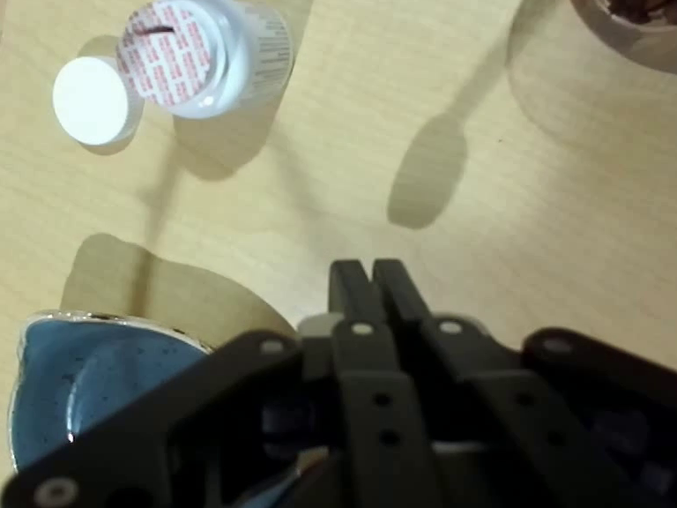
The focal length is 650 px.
* **camera depth of the point at [80, 384] (centimeters):** 37
* **the point at [363, 213] camera range (centimeters):** 32
* **the point at [661, 30] camera distance (centimeters):** 27
* **the point at [366, 82] depth (from camera) (centimeters):** 30
* **range to the point at [257, 230] (centimeters):** 33
